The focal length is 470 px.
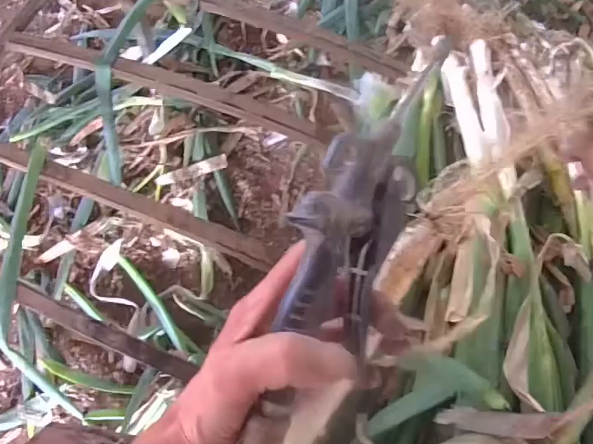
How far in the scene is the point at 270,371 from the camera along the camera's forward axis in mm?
201

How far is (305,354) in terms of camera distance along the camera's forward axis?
7.83 inches

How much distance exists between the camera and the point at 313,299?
0.737ft

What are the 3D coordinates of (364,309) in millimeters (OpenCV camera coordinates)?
(38, 49, 258)

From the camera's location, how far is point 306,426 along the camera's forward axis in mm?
299

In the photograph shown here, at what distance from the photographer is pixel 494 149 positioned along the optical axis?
52.3 cm

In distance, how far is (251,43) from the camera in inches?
39.58

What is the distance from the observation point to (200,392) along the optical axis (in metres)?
0.210

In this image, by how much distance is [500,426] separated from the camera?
0.361 m

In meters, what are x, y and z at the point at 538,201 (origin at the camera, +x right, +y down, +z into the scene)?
(0.316, -0.037, 0.559)

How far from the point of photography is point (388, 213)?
24.9 cm
